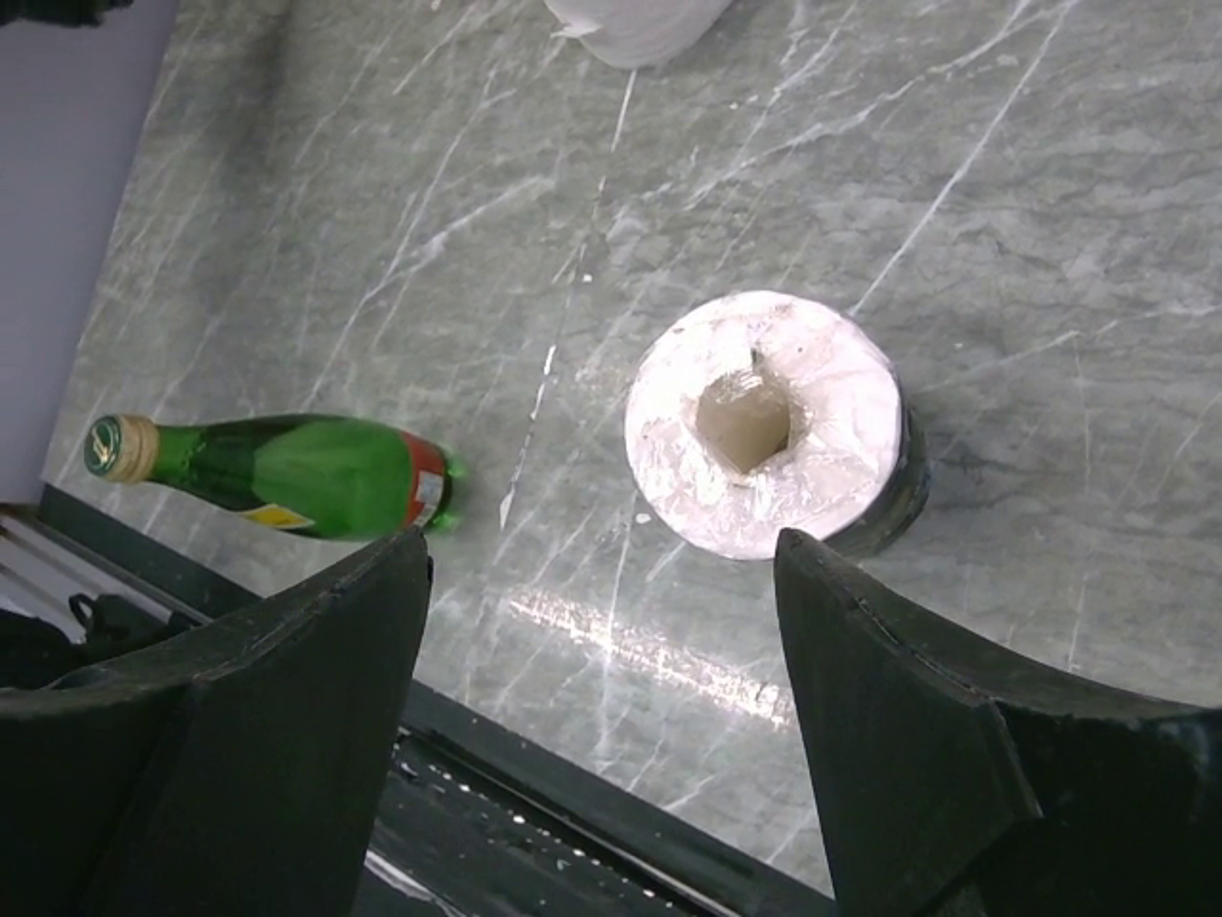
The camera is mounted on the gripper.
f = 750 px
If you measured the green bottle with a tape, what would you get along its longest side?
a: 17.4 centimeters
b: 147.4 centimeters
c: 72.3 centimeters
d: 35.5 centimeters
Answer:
a
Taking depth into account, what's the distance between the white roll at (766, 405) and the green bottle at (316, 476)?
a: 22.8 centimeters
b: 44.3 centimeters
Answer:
a
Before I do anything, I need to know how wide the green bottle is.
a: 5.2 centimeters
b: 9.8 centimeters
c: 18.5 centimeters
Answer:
a
